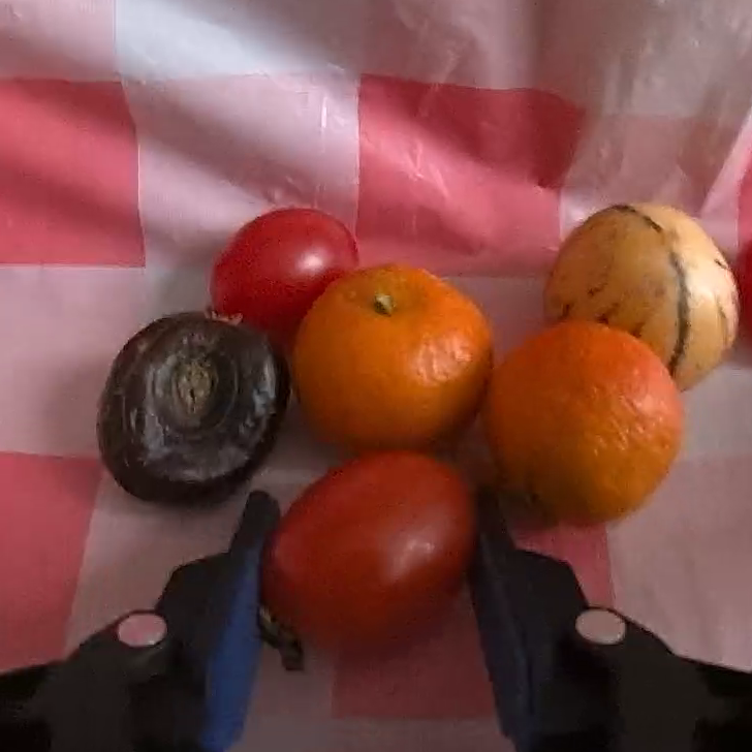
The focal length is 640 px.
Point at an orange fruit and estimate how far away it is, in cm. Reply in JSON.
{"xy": [390, 361], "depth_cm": 11.9}
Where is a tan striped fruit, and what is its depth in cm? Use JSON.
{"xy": [644, 273], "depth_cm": 12.0}
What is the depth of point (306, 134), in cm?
14.6
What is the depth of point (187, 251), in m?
0.162
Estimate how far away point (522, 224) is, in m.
0.166
